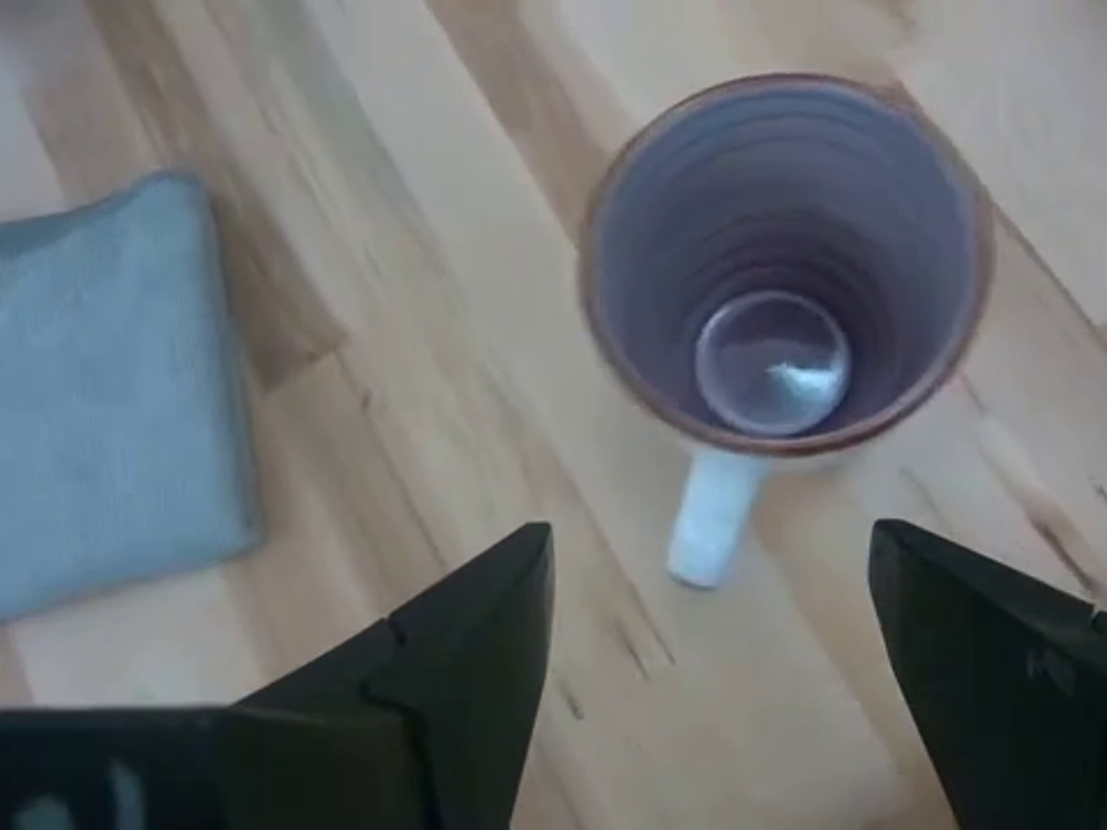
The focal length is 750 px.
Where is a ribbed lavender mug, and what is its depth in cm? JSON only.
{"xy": [785, 266], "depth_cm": 23.5}
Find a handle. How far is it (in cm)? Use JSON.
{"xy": [727, 476], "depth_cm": 16.6}
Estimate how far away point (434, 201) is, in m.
0.290
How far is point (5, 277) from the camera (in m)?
0.298
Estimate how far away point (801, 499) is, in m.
0.249
